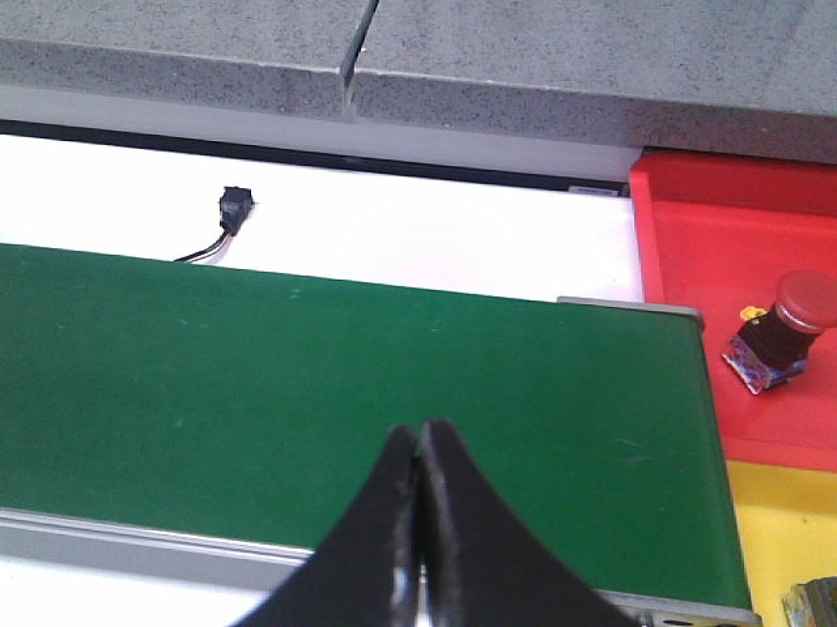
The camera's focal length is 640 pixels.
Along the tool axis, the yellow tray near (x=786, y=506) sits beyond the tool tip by 19.1 centimetres.
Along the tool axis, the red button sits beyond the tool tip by 23.4 centimetres.
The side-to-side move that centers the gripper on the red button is 20.7 centimetres right.
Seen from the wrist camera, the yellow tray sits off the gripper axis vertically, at 15.6 centimetres down.
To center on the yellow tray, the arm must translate right.
